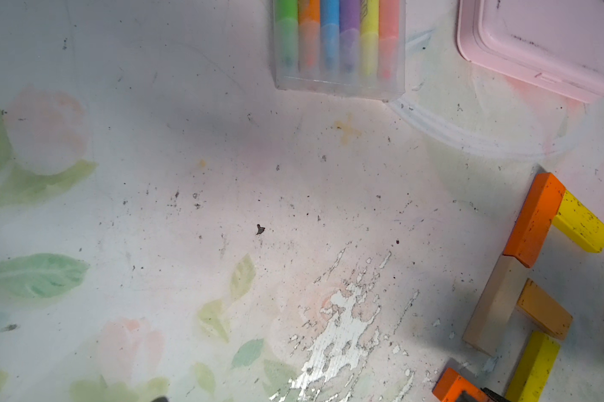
Input: if the hand moves 40 cm straight ahead, does it still fall short of the orange block near (546,193)
Output: No
Input: From the wrist camera view, is the orange bar near (537,304) on the gripper's left side?
Output: No
Input: In the left-right direction, how far is the yellow bar near (580,225) from the fingers? (in cm)
Output: right: 28.5
Input: Exercise: find the lateral displacement from the fingertips to the orange block near (546,193). (in cm)
Output: right: 23.2
Input: In the direction the gripper is pointing, how far off is the yellow bar near (580,225)? (in cm) Leave out the unit.
Output: 21.4
